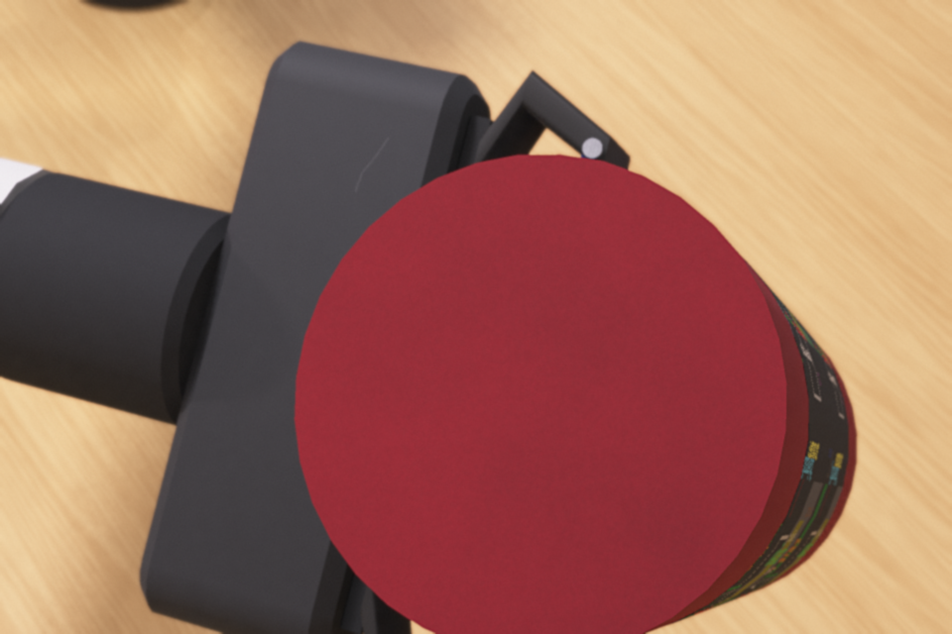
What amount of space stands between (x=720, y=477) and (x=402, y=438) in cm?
4.9

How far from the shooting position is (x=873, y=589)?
0.71 m

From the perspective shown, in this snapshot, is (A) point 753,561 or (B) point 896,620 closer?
(A) point 753,561

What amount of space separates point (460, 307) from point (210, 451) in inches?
6.50

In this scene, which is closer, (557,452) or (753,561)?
(557,452)

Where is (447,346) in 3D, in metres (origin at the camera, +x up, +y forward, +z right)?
(-0.004, 0.287, -0.004)

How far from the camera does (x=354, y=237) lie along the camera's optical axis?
0.43 m

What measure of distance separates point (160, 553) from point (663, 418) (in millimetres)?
194

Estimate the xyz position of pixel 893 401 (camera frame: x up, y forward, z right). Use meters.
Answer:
(-0.035, 0.766, 0.170)

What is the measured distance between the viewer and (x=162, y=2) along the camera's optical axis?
915 mm

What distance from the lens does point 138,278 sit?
1.433ft

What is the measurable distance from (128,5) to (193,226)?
49.7cm

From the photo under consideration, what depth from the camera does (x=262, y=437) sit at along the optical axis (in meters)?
0.43

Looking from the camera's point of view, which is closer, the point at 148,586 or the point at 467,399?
the point at 467,399

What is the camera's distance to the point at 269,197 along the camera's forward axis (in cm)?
44.1

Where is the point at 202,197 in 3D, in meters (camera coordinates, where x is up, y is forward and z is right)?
(0.053, 0.840, -0.122)

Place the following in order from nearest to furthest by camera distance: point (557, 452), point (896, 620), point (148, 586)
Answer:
point (557, 452)
point (148, 586)
point (896, 620)

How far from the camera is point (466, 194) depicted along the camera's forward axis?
0.948 ft

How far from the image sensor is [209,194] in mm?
841

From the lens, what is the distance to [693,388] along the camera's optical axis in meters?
0.28

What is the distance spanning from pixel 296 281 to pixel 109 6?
523mm

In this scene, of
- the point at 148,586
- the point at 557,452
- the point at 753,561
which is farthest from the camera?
the point at 148,586

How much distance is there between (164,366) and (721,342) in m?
0.19
